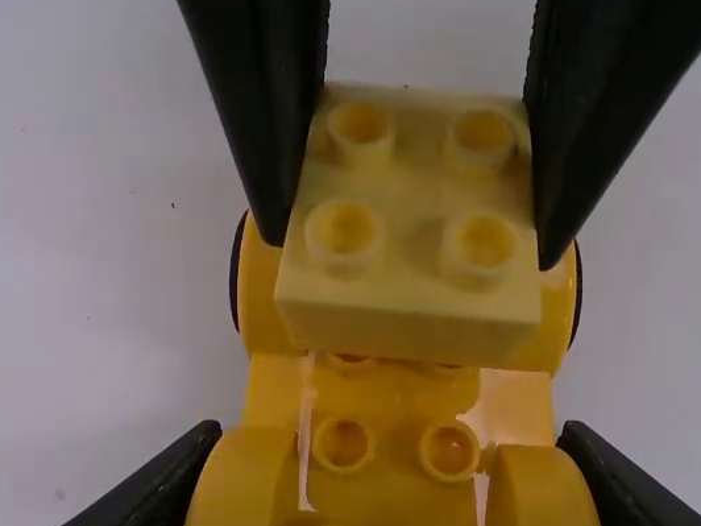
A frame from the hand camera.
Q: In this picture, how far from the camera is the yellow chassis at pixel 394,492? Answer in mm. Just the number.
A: 80
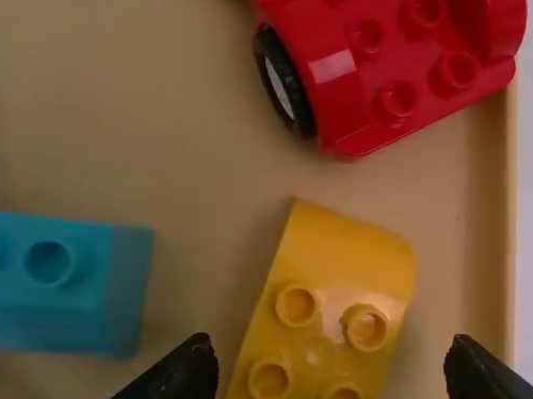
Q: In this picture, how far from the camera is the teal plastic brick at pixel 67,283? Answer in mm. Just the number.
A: 76
